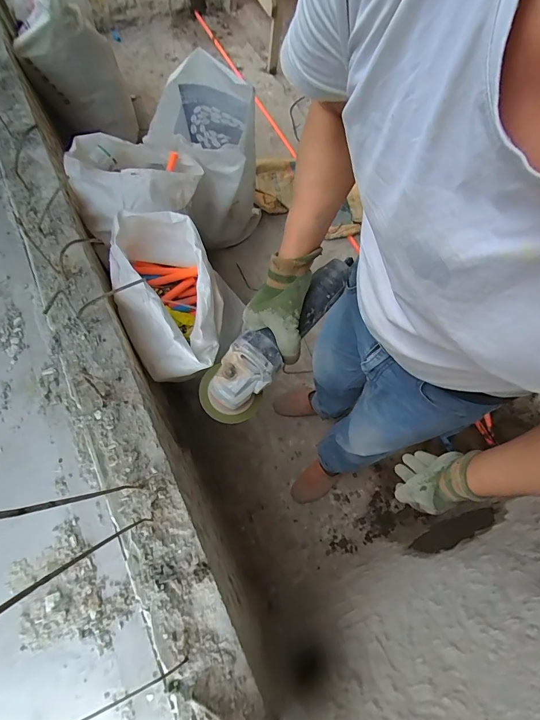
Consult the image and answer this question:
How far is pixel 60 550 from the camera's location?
2.214ft

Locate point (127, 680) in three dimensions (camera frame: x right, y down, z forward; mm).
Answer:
(-230, 514, 613)

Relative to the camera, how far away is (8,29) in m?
1.262

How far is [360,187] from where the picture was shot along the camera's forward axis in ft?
0.975

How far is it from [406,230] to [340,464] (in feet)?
3.167

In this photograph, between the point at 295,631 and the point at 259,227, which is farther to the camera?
the point at 259,227

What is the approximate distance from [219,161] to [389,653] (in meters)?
1.201

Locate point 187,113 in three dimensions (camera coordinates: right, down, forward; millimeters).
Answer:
(-273, -820, 1175)

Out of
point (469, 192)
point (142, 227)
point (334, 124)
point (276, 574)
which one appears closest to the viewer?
point (469, 192)

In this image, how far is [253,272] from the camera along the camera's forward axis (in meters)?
1.528

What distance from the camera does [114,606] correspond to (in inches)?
25.46

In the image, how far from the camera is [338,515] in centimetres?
121.7

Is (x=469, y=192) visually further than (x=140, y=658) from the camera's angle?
No

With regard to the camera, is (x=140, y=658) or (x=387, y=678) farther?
(x=140, y=658)

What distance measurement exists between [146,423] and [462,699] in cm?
63.3

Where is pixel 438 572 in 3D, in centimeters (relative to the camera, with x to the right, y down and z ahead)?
(35.9, 45.0, 79.3)

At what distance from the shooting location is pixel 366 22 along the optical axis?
212 millimetres

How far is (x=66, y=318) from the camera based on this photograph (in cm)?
80.5

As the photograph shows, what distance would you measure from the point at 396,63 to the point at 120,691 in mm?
865

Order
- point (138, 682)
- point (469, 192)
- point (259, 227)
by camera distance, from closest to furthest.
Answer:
point (469, 192), point (138, 682), point (259, 227)

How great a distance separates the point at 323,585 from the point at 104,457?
796 mm

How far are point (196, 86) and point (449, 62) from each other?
3.932 feet

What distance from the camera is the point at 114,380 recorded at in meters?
0.775
